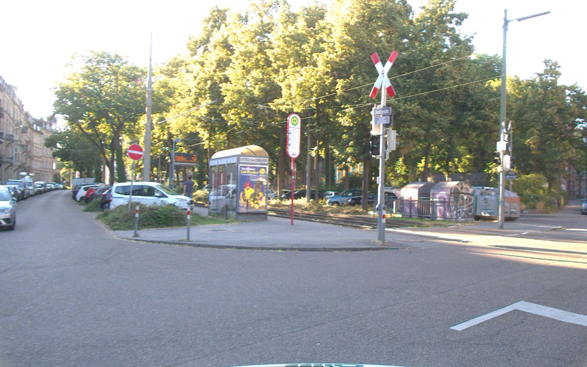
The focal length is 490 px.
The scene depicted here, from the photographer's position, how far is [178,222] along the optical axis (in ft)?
59.5

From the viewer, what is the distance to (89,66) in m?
39.9

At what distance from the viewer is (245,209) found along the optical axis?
20.0m

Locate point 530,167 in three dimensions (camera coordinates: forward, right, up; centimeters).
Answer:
(5088, 2391, 128)

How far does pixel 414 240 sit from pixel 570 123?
3786cm

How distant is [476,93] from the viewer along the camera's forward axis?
2981 cm

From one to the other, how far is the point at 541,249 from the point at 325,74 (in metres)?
18.3

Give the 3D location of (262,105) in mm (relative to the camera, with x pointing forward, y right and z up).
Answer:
(36540, -2648, 5270)

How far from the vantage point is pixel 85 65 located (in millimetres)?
39482

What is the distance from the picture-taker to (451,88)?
84.6ft

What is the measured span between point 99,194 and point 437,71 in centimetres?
2211

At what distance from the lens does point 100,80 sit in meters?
37.0

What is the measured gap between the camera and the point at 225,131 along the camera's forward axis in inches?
1919

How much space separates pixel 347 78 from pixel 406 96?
3.62 metres

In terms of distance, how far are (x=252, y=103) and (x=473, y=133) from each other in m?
16.2

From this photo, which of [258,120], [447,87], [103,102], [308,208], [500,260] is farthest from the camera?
[103,102]

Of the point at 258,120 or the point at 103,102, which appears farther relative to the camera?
the point at 103,102

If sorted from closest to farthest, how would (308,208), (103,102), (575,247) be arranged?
(575,247)
(308,208)
(103,102)

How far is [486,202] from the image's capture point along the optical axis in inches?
987

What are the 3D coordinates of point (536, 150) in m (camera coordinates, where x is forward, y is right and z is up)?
(44.06, 21.24, 2.51)

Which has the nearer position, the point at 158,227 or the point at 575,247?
the point at 575,247

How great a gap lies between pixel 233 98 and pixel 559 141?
29670 millimetres

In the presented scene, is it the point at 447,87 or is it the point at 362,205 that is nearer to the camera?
the point at 447,87
